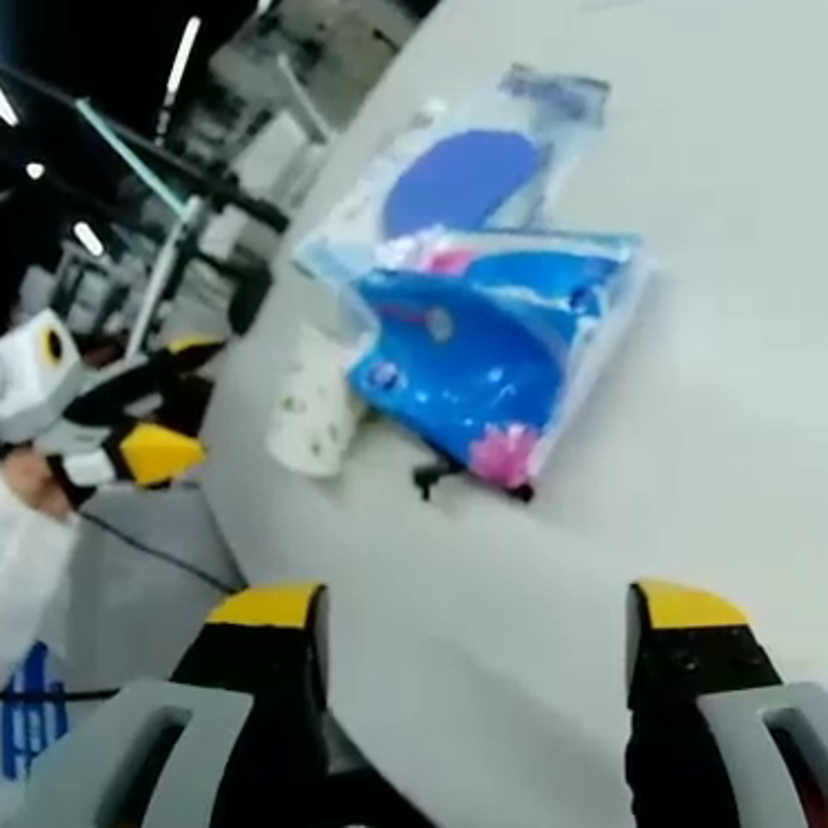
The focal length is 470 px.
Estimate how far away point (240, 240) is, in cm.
178.0
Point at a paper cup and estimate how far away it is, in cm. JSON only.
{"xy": [318, 411], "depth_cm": 25.2}
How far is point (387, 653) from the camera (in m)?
0.208
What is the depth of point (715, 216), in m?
0.176
